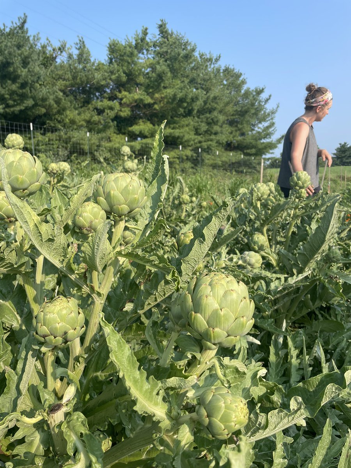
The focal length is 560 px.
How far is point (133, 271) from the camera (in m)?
2.096
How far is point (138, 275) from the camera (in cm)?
206.5
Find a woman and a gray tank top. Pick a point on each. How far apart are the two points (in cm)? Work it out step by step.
Woman: pixel (305, 142), depth ~ 398.1 cm
Gray tank top: pixel (306, 157), depth ~ 401.0 cm
Gap in the image plane ~ 10.6 cm
Depth gap = 401.0 - 398.1 = 2.9 cm
Total distance = sqrt(gap in the image plane**2 + depth gap**2) = sqrt(10.6**2 + 2.9**2) = 11.0 cm
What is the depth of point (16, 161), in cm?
188.7
